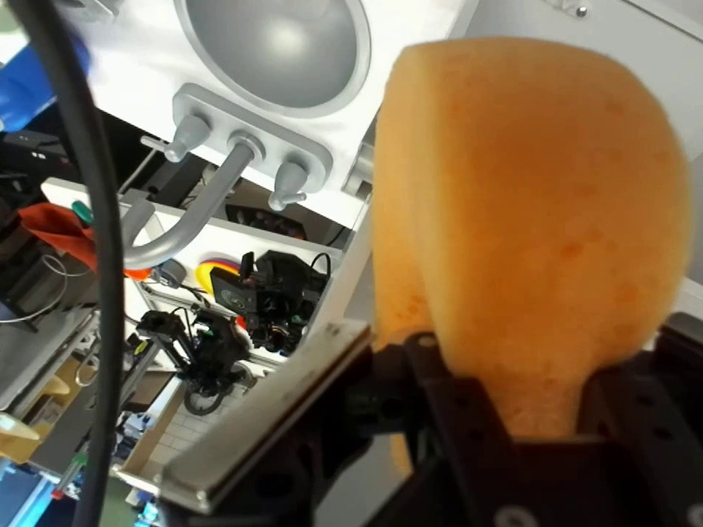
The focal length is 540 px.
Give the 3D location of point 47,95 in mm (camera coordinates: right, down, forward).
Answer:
(-265, -147, 491)

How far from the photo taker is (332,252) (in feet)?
3.546

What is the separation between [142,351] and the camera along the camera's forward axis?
145.0 centimetres

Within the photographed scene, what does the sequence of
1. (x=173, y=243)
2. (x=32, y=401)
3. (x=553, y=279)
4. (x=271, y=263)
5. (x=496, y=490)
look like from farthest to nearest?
(x=32, y=401)
(x=271, y=263)
(x=173, y=243)
(x=553, y=279)
(x=496, y=490)

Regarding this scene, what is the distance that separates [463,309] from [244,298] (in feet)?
3.500

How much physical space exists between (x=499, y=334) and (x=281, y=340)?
111.5 centimetres

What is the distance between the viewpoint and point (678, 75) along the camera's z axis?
414mm

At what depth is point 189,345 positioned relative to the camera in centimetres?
137.4

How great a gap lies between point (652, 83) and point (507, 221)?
16.46 inches

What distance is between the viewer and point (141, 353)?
1.451 meters

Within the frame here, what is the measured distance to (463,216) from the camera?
0.099 meters

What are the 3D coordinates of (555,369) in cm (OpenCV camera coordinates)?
(3.9, 2.0, 10.1)

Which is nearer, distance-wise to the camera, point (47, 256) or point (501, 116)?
point (501, 116)

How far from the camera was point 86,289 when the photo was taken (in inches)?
80.72

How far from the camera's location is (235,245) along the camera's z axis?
1.135m

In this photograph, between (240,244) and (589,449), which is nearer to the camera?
(589,449)

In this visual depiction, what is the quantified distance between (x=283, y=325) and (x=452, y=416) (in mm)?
1055

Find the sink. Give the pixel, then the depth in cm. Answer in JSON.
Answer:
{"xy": [279, 50], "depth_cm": 44.2}
